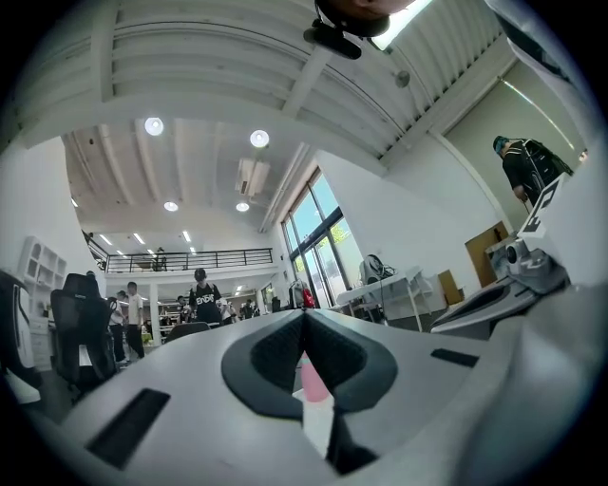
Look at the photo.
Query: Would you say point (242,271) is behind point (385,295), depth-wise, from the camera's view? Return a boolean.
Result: True
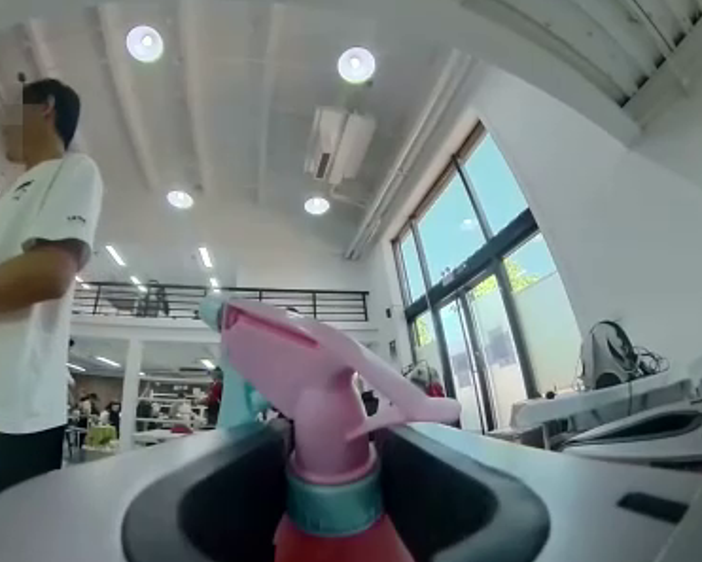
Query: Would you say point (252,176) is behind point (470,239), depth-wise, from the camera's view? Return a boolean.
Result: True
